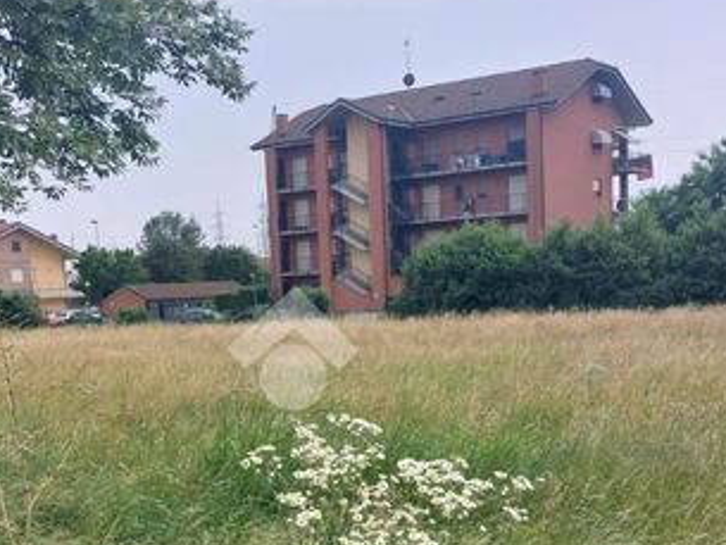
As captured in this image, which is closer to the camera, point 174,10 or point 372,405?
point 174,10

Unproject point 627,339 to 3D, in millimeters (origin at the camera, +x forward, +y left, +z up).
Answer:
(12298, -3598, -945)

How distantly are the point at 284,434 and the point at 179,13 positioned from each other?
8.38 feet

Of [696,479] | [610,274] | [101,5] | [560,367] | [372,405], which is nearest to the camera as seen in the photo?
[101,5]

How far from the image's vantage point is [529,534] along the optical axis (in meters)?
3.84

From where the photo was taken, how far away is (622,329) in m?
14.5

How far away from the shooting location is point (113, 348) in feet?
38.3

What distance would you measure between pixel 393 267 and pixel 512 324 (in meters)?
25.5

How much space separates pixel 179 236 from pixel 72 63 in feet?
177

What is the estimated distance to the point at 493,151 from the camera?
41.2 meters

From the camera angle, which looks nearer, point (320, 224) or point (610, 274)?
point (610, 274)

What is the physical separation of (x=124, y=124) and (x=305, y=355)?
692cm

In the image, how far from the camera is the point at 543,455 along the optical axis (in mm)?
4877

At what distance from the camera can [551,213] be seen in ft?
129

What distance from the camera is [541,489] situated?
14.2ft

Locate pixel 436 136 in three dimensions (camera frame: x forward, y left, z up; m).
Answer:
(43.03, -3.43, 6.39)

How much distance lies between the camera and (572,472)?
4587 millimetres

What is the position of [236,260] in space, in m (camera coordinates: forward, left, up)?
(50.91, 7.43, 0.63)

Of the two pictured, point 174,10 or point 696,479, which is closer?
point 174,10

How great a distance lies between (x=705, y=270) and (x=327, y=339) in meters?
20.4

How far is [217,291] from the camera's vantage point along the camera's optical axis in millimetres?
44125

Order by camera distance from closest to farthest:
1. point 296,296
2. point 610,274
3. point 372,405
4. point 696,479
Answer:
point 696,479
point 372,405
point 610,274
point 296,296

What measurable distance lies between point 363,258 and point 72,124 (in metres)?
39.3
